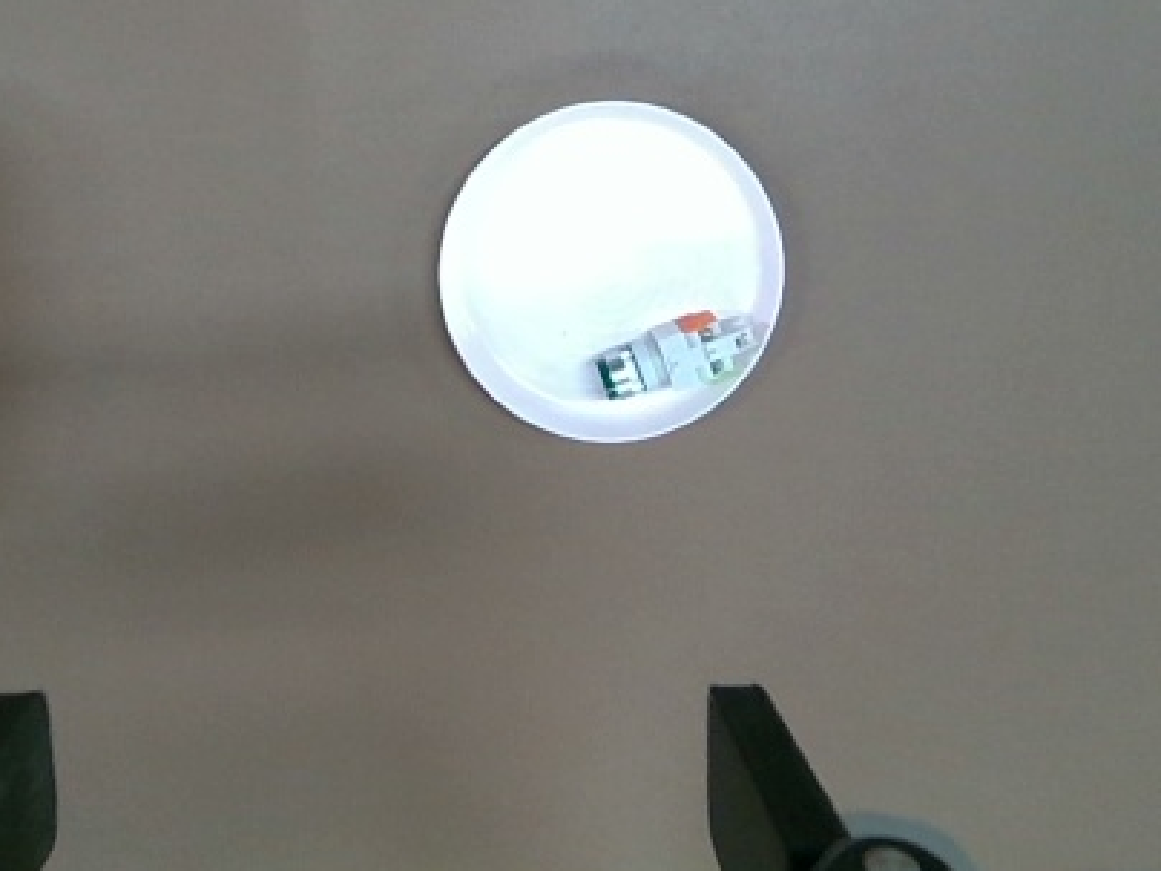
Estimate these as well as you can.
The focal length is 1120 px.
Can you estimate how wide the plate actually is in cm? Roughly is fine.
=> Best guess: 19 cm.
